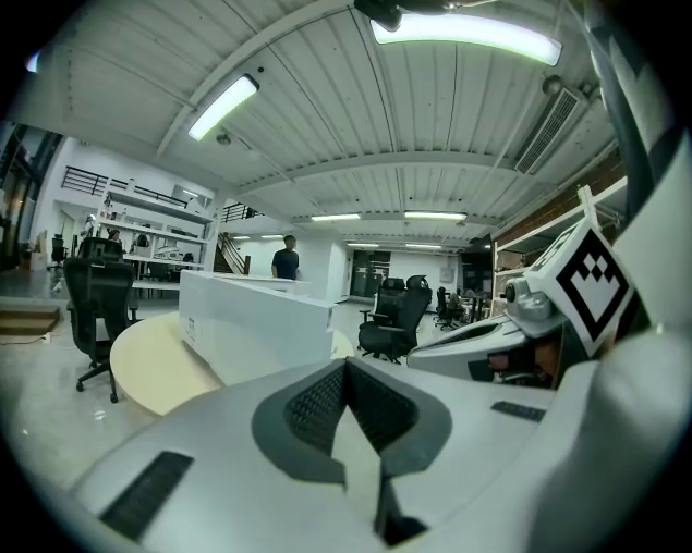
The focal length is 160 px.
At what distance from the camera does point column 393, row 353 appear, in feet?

5.0 ft

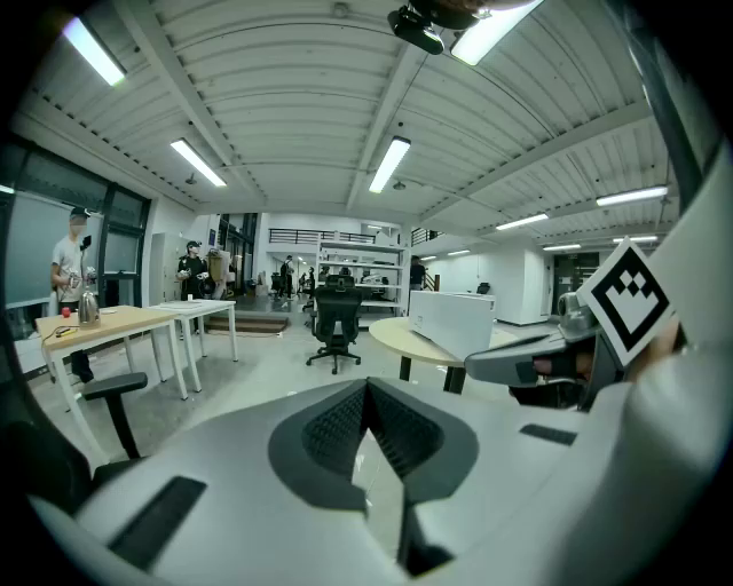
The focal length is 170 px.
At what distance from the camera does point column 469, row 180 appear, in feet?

7.8 ft

